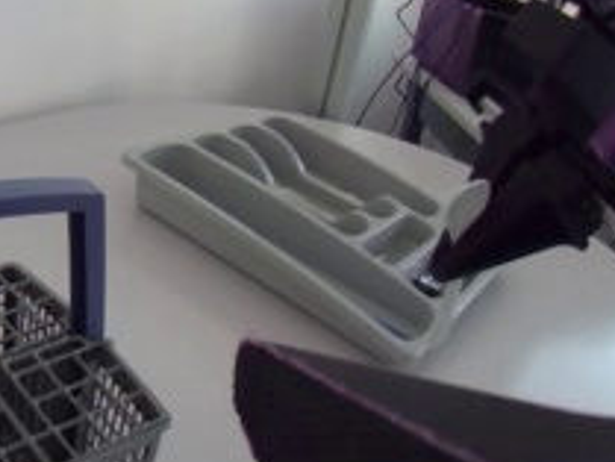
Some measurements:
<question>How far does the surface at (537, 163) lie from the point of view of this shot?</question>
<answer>31.3 cm</answer>
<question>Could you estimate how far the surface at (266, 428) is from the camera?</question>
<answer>9.9 cm</answer>
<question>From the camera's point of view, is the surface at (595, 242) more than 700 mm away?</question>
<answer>yes</answer>
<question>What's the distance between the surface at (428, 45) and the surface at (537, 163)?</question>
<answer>127.6 cm</answer>
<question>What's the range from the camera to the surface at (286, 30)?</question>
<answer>133.8 cm</answer>
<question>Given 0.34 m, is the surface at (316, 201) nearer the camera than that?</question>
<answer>no</answer>
